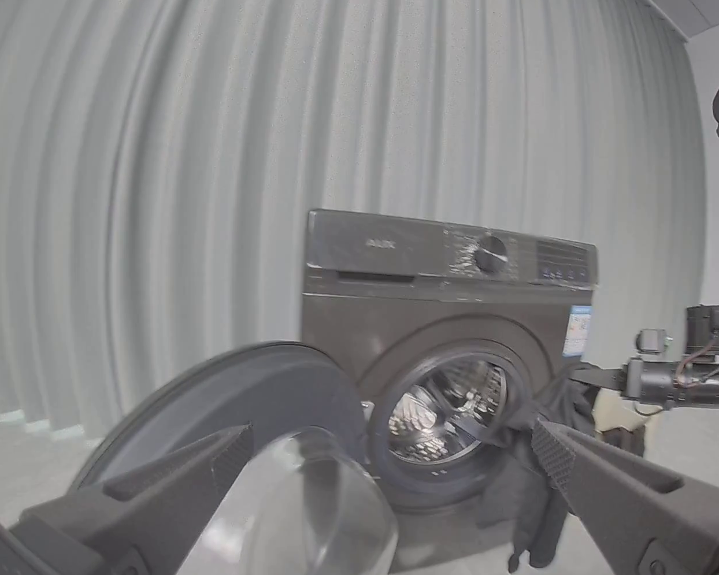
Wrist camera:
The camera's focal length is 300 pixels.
- the surface at x=160, y=449 depth value: 0.156 m
- lens-to-surface at x=486, y=332 distance: 0.508 m
- camera range to the surface at x=196, y=31: 0.747 m
- lens-to-surface at x=189, y=425 distance: 0.174 m
- the surface at x=169, y=250 camera range: 0.865 m
- the surface at x=299, y=71 distance to camera: 0.843 m
